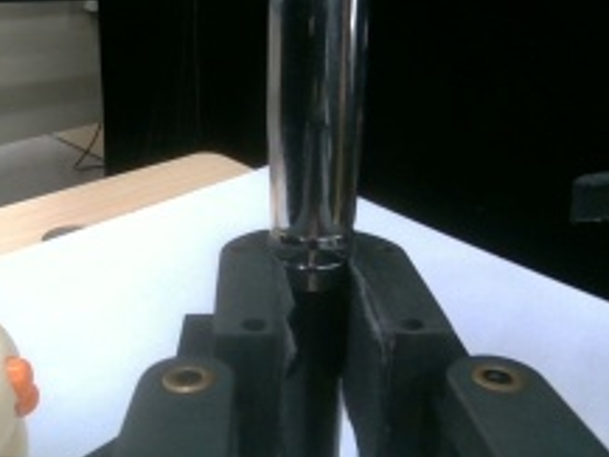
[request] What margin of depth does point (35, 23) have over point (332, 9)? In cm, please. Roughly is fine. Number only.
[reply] 147
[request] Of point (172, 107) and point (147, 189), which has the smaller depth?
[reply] point (147, 189)
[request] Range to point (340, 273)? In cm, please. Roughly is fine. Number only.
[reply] 9
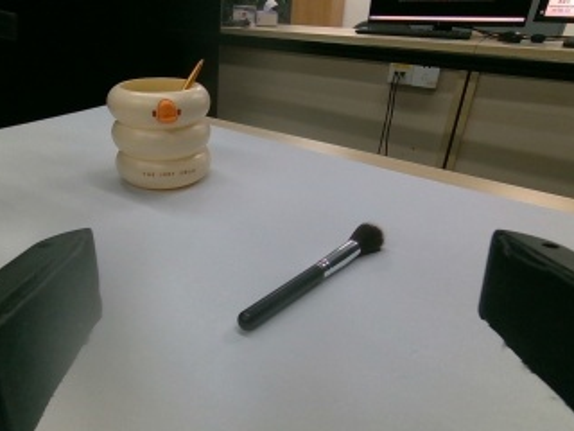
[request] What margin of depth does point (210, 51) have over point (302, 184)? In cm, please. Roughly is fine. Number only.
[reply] 99
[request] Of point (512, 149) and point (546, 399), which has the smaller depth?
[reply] point (546, 399)
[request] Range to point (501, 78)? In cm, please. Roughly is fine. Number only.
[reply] 135
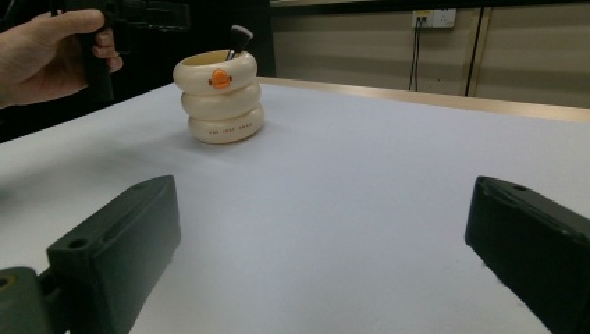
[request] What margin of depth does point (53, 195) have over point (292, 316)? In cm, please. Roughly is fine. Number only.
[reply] 15
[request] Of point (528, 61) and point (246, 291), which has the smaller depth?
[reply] point (246, 291)
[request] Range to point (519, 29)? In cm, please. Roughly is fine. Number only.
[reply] 117
